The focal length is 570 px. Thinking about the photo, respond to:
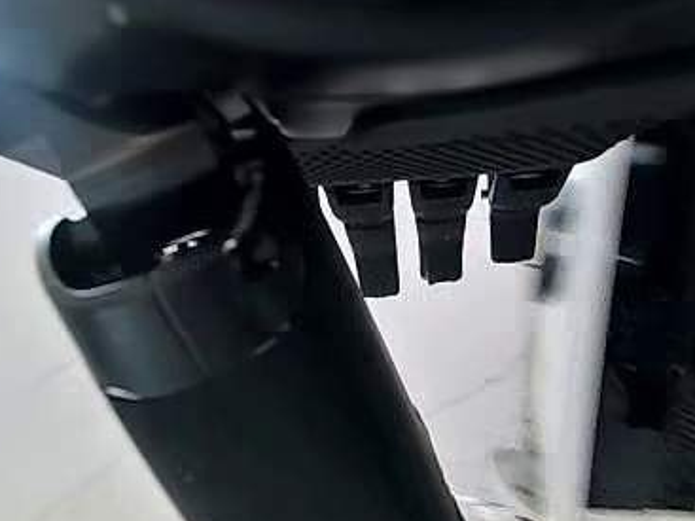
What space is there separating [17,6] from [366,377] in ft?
0.159

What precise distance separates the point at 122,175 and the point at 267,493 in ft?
0.128

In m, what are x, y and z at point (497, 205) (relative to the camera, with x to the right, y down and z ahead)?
(0.038, -0.014, 0.148)

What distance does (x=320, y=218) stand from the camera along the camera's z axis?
2.64 inches

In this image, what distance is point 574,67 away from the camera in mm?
53

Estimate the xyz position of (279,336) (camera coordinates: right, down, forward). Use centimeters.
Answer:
(-0.7, 0.8, 6.1)

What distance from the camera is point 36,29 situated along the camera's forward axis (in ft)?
0.160

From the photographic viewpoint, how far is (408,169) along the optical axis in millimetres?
82

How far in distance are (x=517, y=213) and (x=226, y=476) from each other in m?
0.107

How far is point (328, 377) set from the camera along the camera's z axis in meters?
0.064

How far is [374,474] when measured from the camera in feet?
0.222

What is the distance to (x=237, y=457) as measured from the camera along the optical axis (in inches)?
2.52

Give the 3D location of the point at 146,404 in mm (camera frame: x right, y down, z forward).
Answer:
(-22, 16, 62)

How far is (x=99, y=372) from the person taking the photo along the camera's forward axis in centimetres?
6.2

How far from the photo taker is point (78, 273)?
60 millimetres

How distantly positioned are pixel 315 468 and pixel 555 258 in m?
0.753
